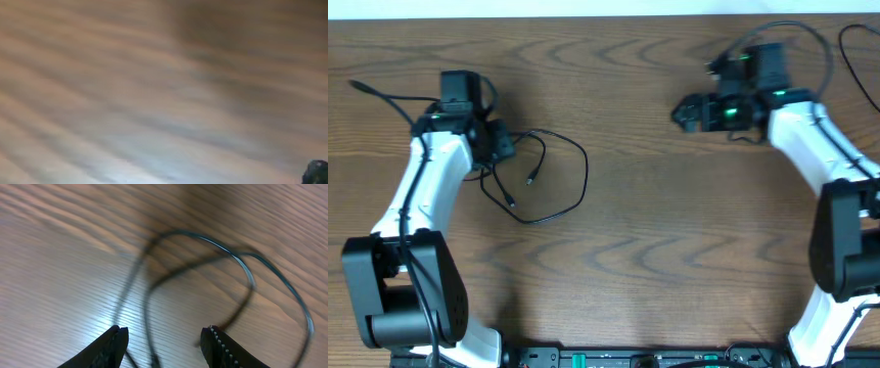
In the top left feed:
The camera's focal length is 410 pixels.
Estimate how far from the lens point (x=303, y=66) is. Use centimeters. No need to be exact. The camera is 16 centimeters from point (x=303, y=66).
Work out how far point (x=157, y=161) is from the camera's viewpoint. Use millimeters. About 176 millimeters.
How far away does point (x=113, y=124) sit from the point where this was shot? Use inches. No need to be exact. The depth is 7 inches.
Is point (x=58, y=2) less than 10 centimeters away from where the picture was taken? No.
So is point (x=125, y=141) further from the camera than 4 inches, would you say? Yes.
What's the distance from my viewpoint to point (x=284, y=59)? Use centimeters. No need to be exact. 16 centimeters, roughly.
